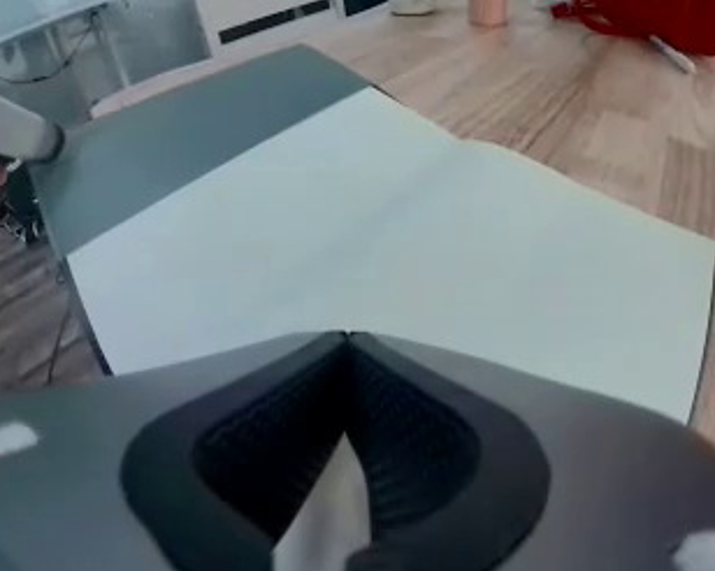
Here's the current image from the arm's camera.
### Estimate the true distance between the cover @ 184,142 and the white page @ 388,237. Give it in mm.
123 mm.

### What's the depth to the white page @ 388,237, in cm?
15.1 cm.

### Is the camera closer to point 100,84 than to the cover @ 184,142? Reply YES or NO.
NO.

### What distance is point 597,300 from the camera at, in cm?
13.6 cm.

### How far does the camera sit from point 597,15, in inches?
13.7 in.

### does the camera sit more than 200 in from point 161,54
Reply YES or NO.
NO.

